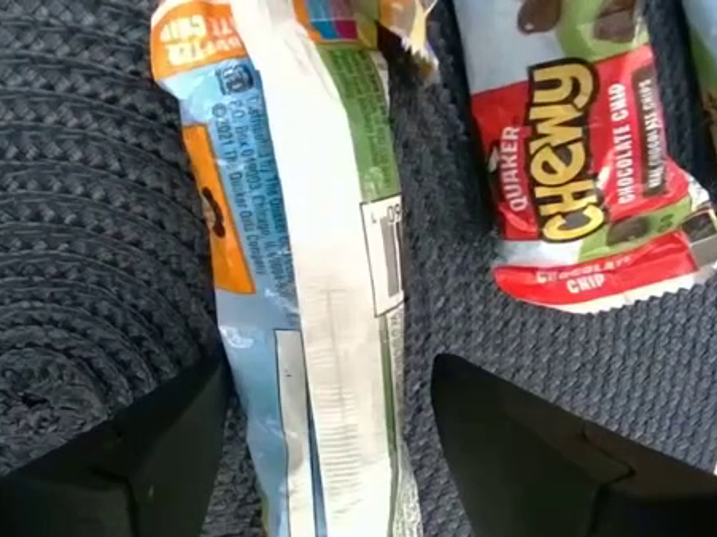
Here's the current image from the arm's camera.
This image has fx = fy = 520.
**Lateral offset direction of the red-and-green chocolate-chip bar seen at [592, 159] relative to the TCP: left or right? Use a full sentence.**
In this image, the red-and-green chocolate-chip bar seen at [592, 159] sits on the gripper's right.

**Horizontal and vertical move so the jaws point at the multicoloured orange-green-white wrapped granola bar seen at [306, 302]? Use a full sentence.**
Relative to where the gripper currently aims, the multicoloured orange-green-white wrapped granola bar seen at [306, 302] lies 0.7 cm to the left and 2.4 cm up.

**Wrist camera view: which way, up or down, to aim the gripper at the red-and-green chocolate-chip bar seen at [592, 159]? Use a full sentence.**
To face the red-and-green chocolate-chip bar seen at [592, 159] head-on, the arm should shift in its camera frame up.

